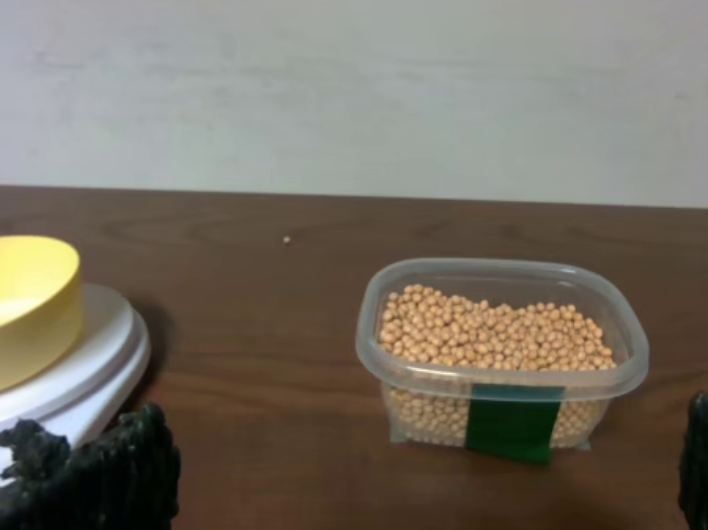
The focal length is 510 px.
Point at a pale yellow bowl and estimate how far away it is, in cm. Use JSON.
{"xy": [8, 299], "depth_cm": 33.0}
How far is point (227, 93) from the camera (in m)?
0.560
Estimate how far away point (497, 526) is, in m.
0.259
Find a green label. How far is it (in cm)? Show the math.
Pixel: (508, 430)
Endpoints: (470, 412), (552, 425)
Apparent size = √((552 − 470)² + (425 − 412)²) = 83 px
Real size ≈ 4.5 cm
Depth = focal length × real size ÷ apparent size = 510 × 4.5 ÷ 83 = 27.7 cm
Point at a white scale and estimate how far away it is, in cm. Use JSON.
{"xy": [71, 397], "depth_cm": 28.7}
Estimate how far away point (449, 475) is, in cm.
28.4
